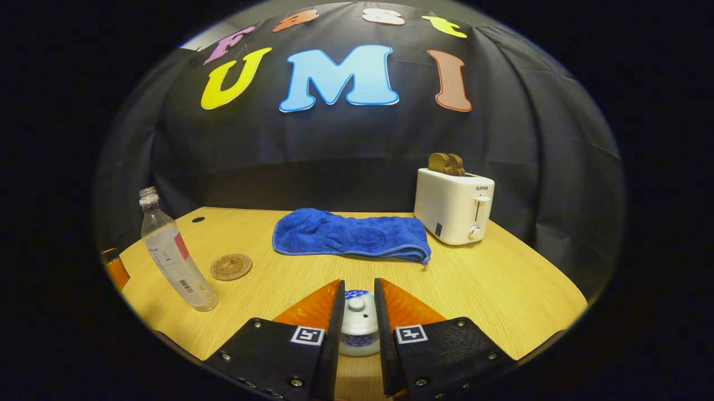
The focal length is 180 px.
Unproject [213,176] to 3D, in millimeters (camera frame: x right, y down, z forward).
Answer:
(-558, -124, 503)

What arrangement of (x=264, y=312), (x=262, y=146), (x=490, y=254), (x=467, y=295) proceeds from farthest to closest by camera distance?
(x=262, y=146), (x=490, y=254), (x=467, y=295), (x=264, y=312)

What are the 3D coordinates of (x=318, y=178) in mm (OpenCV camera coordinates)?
(-122, -92, 519)

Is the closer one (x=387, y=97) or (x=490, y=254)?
(x=490, y=254)

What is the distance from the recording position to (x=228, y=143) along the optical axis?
0.46 metres

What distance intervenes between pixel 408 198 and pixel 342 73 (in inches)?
19.62

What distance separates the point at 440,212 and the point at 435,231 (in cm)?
5.5

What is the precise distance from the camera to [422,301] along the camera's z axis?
20.5cm

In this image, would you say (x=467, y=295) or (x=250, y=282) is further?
(x=250, y=282)

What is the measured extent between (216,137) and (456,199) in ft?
2.54

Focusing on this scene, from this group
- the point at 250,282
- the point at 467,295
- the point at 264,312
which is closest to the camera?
the point at 264,312

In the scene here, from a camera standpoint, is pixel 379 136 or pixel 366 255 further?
pixel 379 136

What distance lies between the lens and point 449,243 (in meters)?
0.34

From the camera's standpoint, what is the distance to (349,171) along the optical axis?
510mm

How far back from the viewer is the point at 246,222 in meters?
0.47

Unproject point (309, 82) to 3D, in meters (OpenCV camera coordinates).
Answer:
(-0.153, -0.432, 0.405)

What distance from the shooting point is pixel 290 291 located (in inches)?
8.91

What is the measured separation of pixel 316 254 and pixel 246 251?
0.533 feet

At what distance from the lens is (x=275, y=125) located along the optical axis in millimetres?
454

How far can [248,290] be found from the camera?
211 millimetres

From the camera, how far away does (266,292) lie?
0.710 feet

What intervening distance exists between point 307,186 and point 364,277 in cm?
36.9

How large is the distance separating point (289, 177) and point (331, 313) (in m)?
0.50
